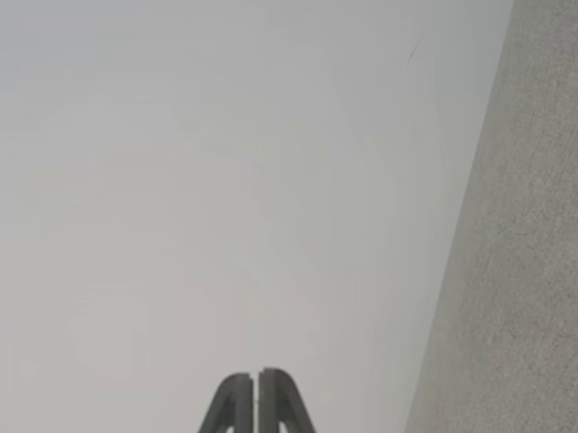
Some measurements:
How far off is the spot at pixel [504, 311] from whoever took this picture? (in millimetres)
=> Roughly 319mm from the viewpoint.
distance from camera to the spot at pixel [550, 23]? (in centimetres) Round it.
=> I'd estimate 31cm.
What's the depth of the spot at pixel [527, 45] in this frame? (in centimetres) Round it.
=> It's 34cm away.
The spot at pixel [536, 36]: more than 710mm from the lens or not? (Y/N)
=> N
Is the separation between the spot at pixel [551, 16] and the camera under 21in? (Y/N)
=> Y
